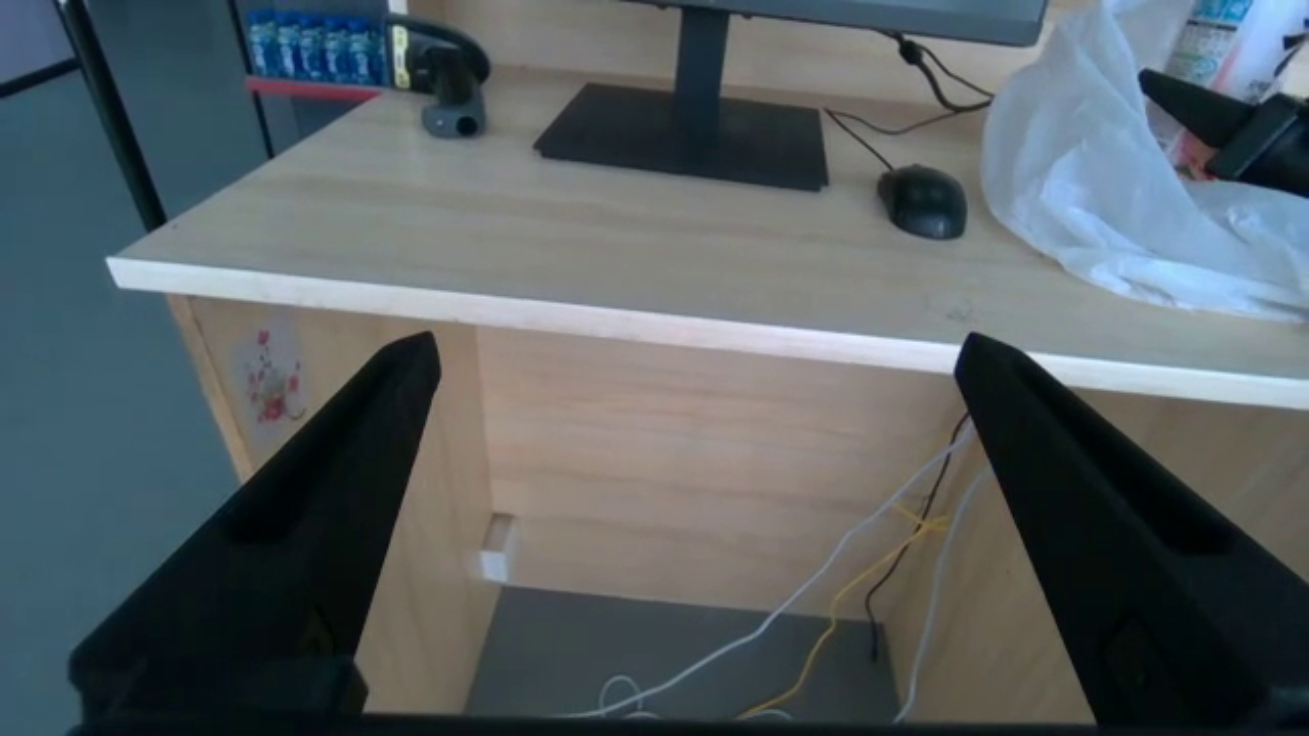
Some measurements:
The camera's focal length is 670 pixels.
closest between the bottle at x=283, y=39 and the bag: bag
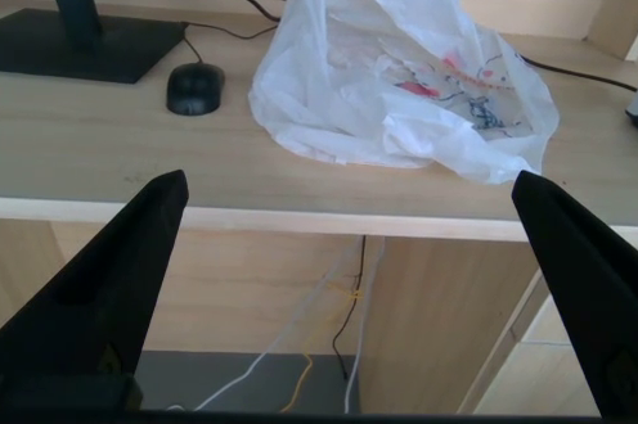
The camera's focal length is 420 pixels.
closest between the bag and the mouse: bag
